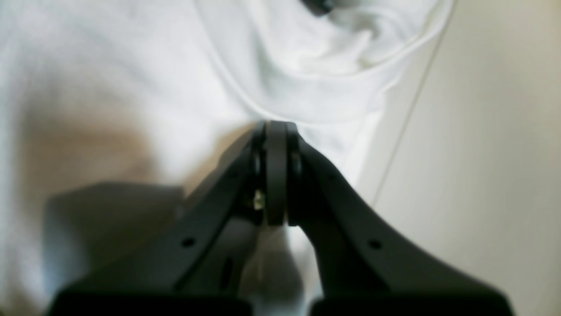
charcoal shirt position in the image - can't see any charcoal shirt
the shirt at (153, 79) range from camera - 11.7 cm
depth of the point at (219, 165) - 12.8 cm
